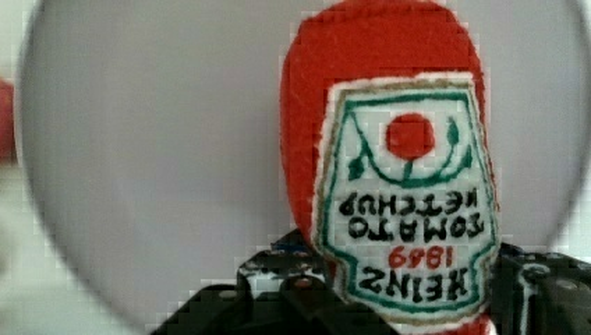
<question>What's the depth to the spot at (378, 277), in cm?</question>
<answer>11.7 cm</answer>
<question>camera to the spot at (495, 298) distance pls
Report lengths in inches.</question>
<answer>5.1 in</answer>
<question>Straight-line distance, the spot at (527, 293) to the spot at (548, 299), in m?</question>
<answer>0.011 m</answer>
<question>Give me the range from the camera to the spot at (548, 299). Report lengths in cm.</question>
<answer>10.5 cm</answer>
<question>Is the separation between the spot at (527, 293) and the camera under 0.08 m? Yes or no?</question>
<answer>No</answer>
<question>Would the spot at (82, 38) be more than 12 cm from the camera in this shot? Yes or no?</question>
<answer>Yes</answer>
